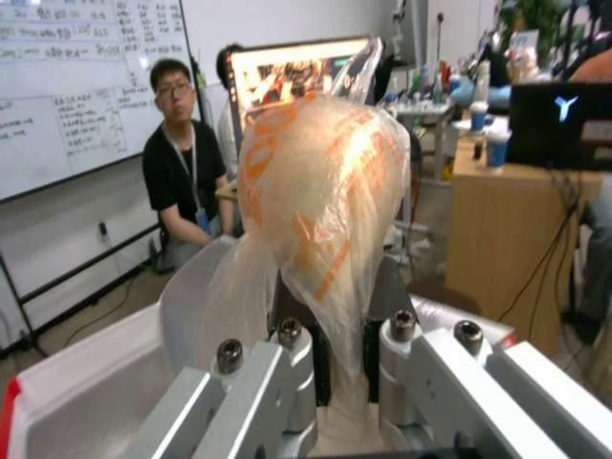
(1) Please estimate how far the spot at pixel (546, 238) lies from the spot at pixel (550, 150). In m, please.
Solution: I get 0.275 metres.
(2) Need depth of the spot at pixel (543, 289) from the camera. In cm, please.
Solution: Looks like 136.4 centimetres.
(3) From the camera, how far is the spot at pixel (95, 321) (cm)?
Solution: Roughly 217.3 centimetres from the viewpoint.
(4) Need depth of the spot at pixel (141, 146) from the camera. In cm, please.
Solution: 230.7 centimetres or so.
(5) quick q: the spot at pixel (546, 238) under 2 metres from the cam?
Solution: yes
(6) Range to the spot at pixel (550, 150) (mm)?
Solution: 1275 millimetres, roughly.
